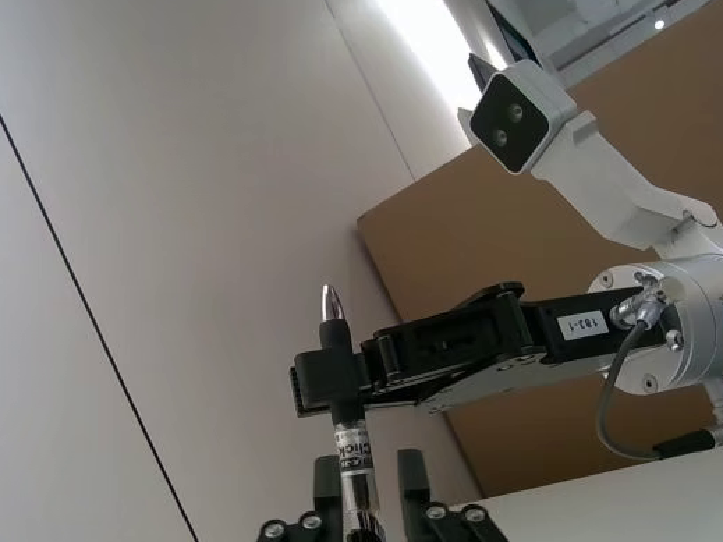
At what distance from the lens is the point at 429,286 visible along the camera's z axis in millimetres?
928

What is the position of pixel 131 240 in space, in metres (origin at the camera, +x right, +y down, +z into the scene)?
(-0.256, -0.034, 0.604)

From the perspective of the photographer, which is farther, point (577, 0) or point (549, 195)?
point (577, 0)

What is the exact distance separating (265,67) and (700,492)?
3.035 feet

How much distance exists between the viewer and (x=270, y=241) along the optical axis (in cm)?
80.4

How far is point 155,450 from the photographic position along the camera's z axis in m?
0.527

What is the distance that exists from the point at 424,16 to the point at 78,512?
1.896m

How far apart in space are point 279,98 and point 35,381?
682 millimetres

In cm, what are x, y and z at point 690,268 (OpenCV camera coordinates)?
(13.6, -0.1, 23.0)

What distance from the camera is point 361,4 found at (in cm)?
147.3

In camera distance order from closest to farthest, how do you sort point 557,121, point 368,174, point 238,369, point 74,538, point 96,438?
point 557,121
point 74,538
point 96,438
point 238,369
point 368,174

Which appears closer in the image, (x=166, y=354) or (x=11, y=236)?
(x=11, y=236)

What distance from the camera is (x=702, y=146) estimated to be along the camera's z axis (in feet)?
2.312

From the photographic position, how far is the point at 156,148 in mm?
689

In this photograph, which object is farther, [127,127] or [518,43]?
[518,43]

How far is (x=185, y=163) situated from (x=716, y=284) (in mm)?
642

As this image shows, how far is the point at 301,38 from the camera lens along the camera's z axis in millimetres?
1178

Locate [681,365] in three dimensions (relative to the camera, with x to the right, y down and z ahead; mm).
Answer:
(126, 37, 217)

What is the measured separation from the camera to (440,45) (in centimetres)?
195.8

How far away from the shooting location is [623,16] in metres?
3.526

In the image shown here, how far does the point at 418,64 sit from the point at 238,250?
1.140 meters

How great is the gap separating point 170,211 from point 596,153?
52.9 cm

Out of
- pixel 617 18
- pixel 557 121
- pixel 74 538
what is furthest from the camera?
pixel 617 18
